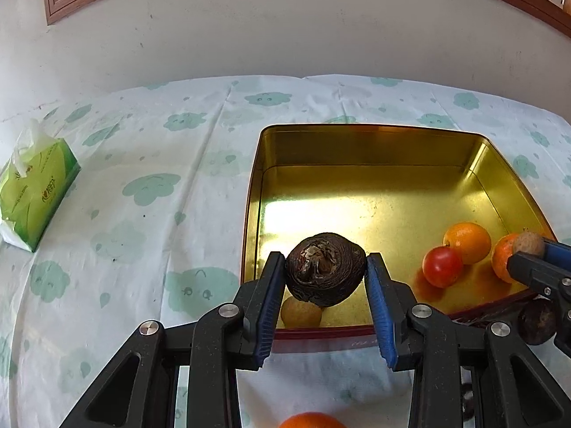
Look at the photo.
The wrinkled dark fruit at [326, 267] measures 3.2 cm across.
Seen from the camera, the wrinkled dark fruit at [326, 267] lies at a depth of 10.8 cm.
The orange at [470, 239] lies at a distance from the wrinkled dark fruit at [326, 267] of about 13.4 cm.
